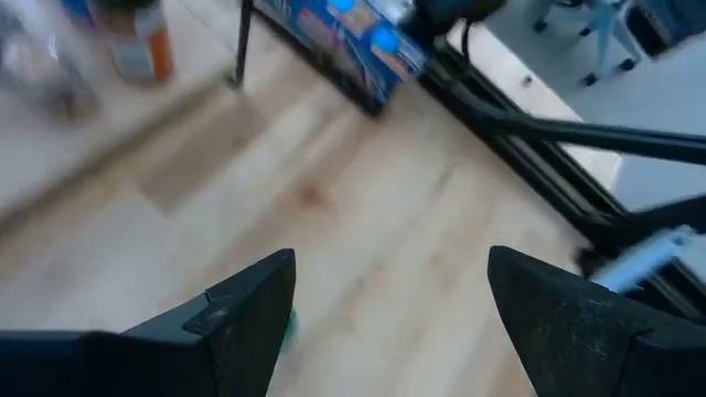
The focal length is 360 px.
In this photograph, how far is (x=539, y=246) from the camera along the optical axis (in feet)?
1.460

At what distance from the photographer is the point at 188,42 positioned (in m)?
0.324

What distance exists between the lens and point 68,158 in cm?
26.6

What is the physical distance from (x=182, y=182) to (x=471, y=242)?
0.314m

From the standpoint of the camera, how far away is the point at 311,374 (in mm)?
316

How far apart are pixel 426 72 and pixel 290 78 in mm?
172

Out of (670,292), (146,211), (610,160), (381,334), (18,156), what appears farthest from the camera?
(610,160)

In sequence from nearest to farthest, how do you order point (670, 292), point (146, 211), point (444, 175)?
point (146, 211) → point (444, 175) → point (670, 292)

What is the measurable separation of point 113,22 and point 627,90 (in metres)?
2.475

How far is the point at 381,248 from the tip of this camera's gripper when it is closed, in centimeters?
26.8

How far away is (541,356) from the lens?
8.0cm

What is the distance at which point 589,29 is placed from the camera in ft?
6.669

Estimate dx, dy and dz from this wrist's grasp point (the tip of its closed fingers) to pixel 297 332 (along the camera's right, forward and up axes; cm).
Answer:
(-6.3, 21.4, -9.9)

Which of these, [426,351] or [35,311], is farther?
[426,351]

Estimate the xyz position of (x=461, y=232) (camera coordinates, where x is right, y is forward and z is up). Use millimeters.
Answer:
(123, 414, -35)

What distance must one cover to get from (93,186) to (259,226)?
144 millimetres

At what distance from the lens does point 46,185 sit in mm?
259

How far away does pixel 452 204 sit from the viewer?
42.2 centimetres

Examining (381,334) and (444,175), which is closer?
(381,334)

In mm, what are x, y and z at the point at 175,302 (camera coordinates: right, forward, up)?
(-151, 299, -85)

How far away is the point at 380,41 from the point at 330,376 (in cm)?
34.1

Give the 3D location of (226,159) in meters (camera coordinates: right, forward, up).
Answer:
(-0.127, 0.351, 0.042)

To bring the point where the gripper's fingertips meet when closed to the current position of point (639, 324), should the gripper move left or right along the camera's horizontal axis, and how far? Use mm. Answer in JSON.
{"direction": "right", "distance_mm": 38}

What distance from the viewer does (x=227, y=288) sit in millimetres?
77

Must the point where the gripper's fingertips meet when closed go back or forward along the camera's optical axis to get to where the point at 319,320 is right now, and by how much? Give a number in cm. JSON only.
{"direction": "forward", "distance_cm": 22.3}

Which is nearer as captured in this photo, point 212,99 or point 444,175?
point 212,99

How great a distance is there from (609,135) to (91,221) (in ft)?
1.640
